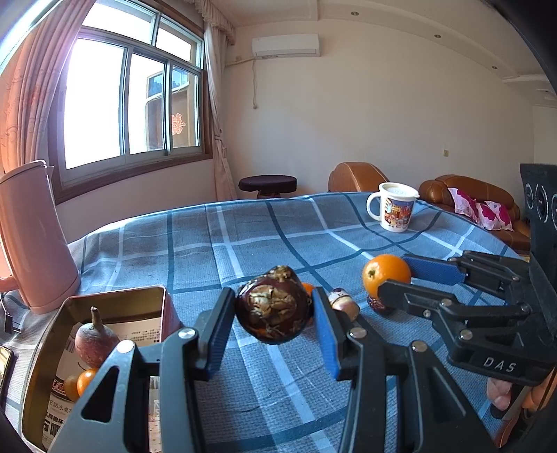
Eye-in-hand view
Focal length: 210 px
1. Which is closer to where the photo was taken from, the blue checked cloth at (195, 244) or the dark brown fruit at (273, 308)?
the dark brown fruit
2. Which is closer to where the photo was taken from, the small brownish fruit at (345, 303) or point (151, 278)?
the small brownish fruit at (345, 303)
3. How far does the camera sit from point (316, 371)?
15.8 cm
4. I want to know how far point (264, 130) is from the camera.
232.0 cm
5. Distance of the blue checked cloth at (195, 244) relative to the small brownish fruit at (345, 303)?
26.6 cm
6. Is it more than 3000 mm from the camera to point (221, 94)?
no
